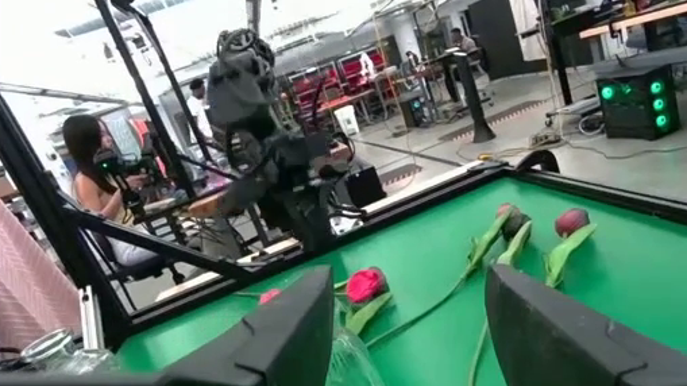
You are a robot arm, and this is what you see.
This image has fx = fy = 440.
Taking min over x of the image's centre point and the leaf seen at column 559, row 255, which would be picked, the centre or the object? The centre
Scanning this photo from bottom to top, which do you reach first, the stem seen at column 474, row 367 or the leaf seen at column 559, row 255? The stem
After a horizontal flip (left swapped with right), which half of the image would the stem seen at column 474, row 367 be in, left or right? Left
